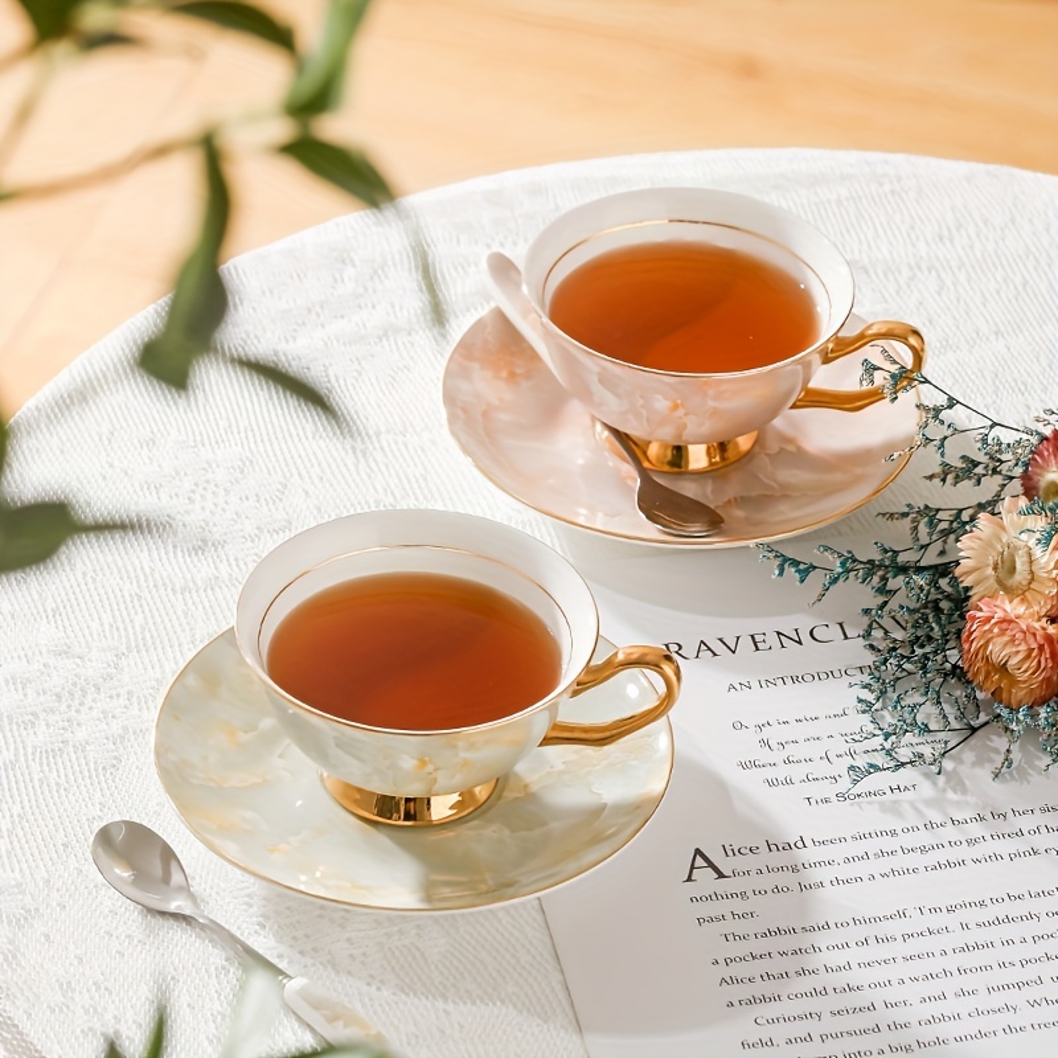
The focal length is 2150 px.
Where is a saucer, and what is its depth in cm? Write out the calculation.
Location: (401, 862)
Edge pixels: (159, 775), (647, 819)
Apparent span = √((647 - 159)² + (819 - 775)²) = 490 px
Real span ≈ 13.7 cm
Depth = focal length × real span / apparent span = 2150 × 13.7 / 490 = 60.1 cm
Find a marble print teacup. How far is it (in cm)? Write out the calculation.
Location: (442, 753)
Edge pixels: (236, 622), (672, 701)
Apparent span = √((672 - 236)² + (701 - 622)²) = 443 px
Real span ≈ 12.5 cm
Depth = focal length × real span / apparent span = 2150 × 12.5 / 443 = 60.7 cm
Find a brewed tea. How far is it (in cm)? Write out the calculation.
Location: (414, 652)
Edge pixels: (269, 647), (560, 657)
Apparent span = √((560 - 269)² + (657 - 647)²) = 291 px
Real span ≈ 8.3 cm
Depth = focal length × real span / apparent span = 2150 × 8.3 / 291 = 61.3 cm
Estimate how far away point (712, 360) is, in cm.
75.2
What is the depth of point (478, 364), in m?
0.796
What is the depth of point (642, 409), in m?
0.729
